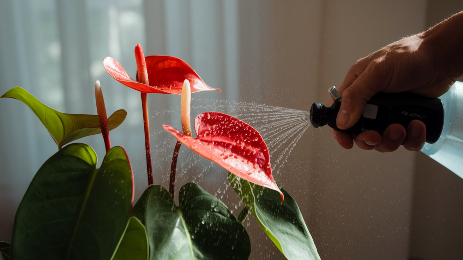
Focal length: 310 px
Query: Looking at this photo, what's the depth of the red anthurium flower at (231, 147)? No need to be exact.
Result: about 30 centimeters
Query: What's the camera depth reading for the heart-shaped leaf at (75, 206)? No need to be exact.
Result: about 29 centimeters
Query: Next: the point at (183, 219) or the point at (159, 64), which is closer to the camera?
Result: the point at (183, 219)
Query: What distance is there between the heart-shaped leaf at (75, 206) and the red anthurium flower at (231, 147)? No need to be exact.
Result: about 16 centimeters
